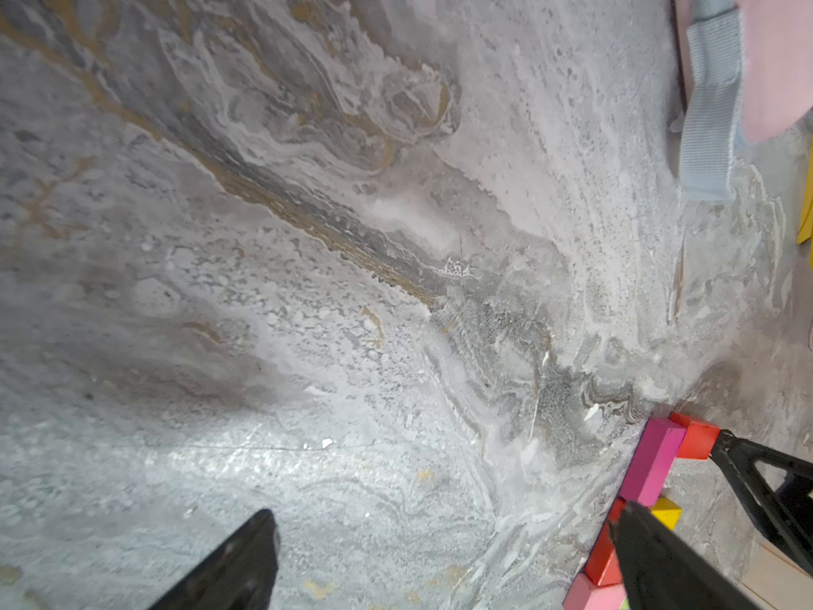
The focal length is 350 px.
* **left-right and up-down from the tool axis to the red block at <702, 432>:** 7.7 inches to the right, 4.2 inches down
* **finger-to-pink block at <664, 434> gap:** 8.4 inches
